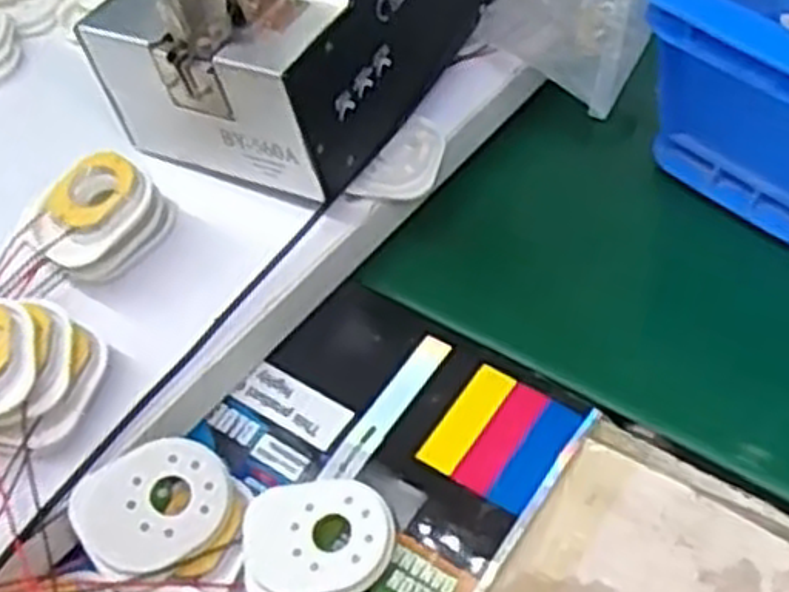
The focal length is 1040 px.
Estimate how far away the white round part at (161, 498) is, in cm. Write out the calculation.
Opposite edges: (83, 548), (226, 466)
Actual size ≈ 6.4 cm
Size in the image = √((226 − 83)² + (548 − 466)²) = 165 px
Depth = focal length × actual size ÷ size in the image = 1040 × 6.4 ÷ 165 = 40.3 cm
